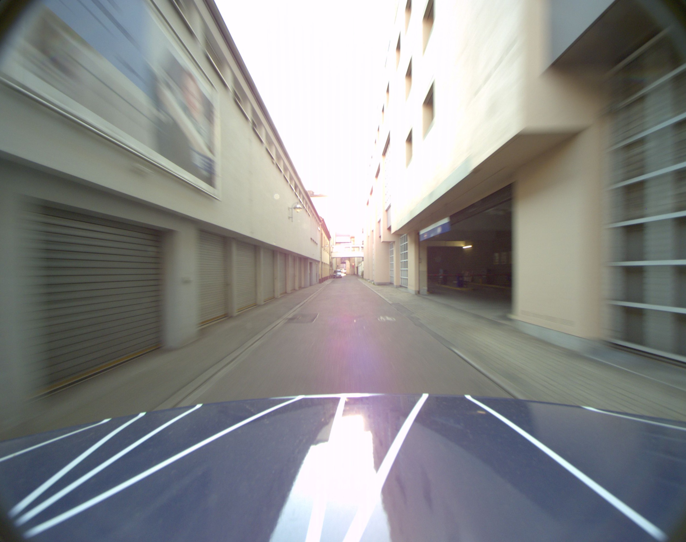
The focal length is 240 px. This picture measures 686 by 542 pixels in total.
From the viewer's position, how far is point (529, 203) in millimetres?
4956

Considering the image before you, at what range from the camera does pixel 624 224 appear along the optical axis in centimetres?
365

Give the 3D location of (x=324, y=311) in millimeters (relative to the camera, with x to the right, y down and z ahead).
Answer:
(-813, 1559, 9881)

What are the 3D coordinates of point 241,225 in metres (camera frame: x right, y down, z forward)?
(-3.09, -1.46, 7.26)

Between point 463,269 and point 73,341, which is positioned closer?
point 73,341

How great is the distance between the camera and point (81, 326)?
3326mm

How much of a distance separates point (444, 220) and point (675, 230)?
22.9 ft

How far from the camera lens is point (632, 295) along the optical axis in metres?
3.57

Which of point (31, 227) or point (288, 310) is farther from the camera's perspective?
point (288, 310)

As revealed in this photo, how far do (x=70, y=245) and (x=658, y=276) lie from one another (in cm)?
779

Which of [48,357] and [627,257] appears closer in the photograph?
[48,357]

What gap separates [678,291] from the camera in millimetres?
3075

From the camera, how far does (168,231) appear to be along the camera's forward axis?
452 centimetres

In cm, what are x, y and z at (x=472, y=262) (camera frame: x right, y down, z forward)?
(1177, -106, 2206)

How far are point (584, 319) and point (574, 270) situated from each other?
0.80 m

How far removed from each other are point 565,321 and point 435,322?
3.25 meters

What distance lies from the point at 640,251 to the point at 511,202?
9.22 ft

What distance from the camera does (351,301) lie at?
1292 centimetres

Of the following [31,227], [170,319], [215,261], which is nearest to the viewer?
[31,227]

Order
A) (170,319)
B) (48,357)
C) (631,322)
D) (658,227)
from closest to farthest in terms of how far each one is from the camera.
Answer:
(48,357), (658,227), (631,322), (170,319)

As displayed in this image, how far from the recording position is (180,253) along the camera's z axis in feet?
16.0

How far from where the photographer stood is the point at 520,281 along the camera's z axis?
5.25 meters

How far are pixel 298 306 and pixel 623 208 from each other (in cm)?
1032
